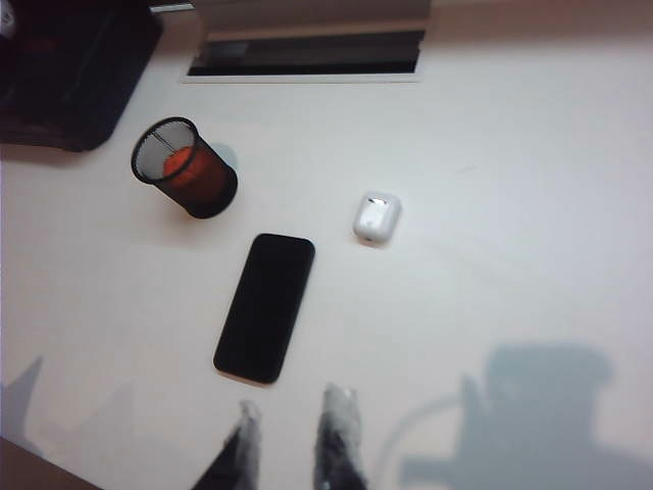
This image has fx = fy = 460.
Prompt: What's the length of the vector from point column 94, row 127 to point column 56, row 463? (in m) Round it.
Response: approx. 0.47 metres

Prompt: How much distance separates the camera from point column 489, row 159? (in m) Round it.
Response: approx. 0.51 metres

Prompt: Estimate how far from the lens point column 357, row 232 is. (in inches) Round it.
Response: approx. 20 inches

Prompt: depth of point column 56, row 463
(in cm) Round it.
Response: approx. 54 centimetres

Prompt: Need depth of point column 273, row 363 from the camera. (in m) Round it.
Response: approx. 0.49 metres

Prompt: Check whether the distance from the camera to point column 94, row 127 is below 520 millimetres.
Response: nope

